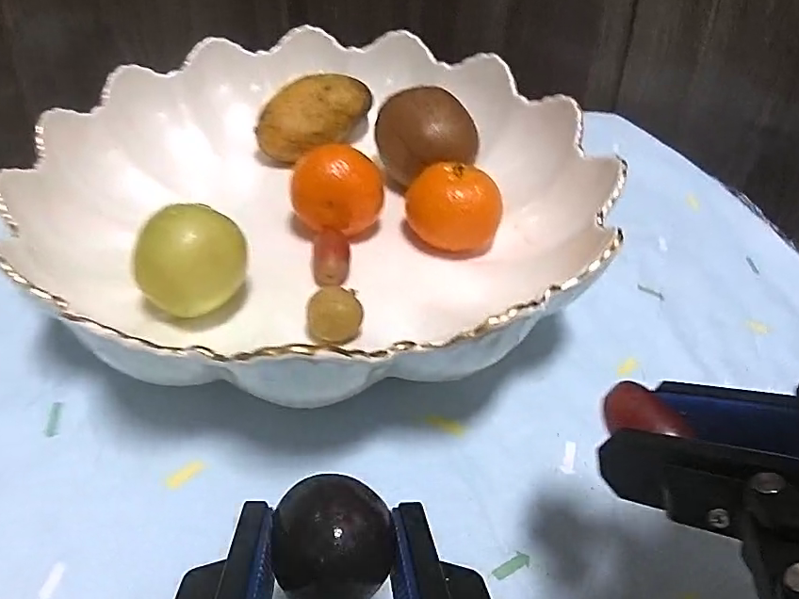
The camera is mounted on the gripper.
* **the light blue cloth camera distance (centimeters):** 19.2
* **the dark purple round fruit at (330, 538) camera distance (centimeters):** 10.3
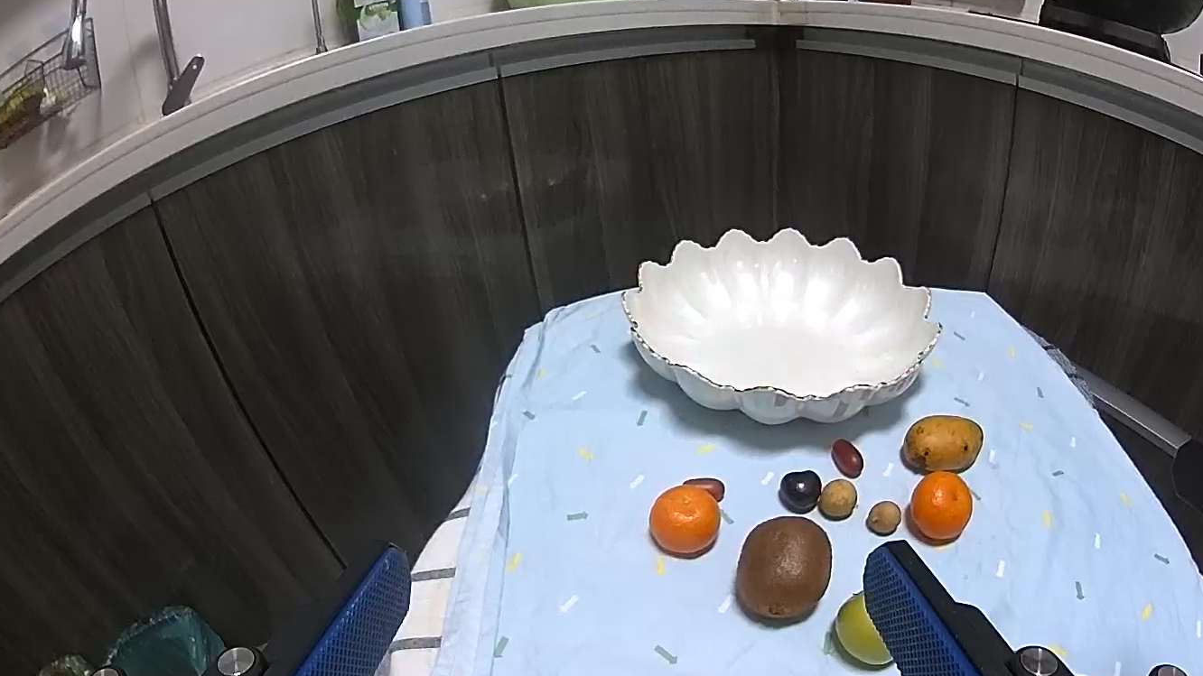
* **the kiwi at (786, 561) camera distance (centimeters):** 28.7
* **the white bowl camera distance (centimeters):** 54.6
